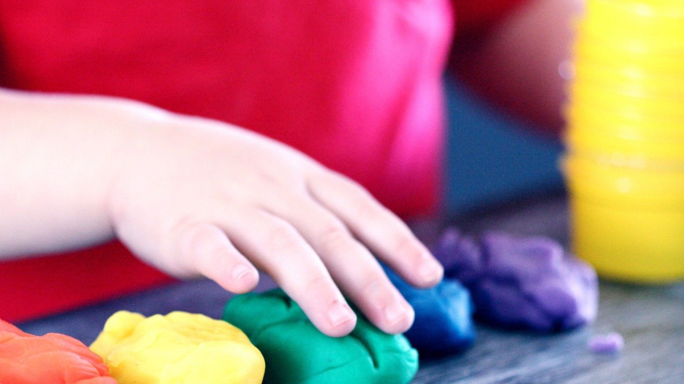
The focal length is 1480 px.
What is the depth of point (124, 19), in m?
0.585
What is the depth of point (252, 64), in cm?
61.0
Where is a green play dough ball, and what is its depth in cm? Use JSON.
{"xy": [320, 352], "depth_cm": 44.2}
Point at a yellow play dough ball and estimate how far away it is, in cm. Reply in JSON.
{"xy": [180, 363], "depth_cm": 42.5}
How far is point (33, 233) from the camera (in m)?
0.523
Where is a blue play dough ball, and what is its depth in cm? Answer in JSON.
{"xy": [439, 316], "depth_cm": 46.8}
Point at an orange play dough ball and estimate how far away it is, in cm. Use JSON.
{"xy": [35, 368], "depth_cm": 41.5}
